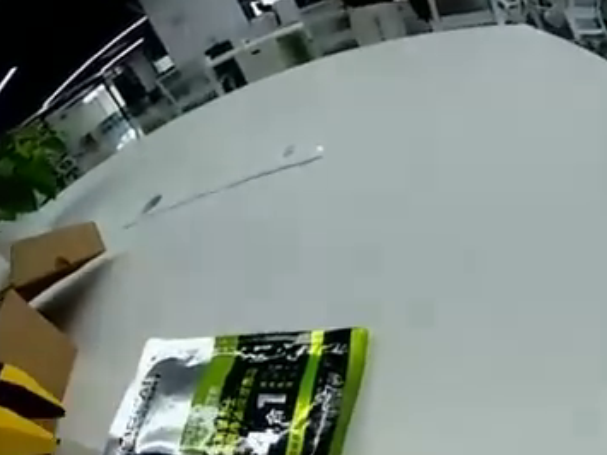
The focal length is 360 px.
How far into the scene is the spot at pixel (142, 84), counting from the camera, in centimeters? Roughly is fine. Number only. -> 508
Who's farther from the camera here, the pouch located at (236, 411) or the box located at (26, 317)? -> box
Order the spot at pixel (106, 414) and the spot at pixel (211, 60) by distance to the camera: which is closest? -> spot at pixel (106, 414)
Can you tell how far the spot at pixel (443, 303) is from the camera, in centimeters? Roughly is fine. Number only. -> 17
Is the spot at pixel (253, 69) located more distant from the camera compared to the spot at pixel (219, 127)? Answer yes or no. -> yes
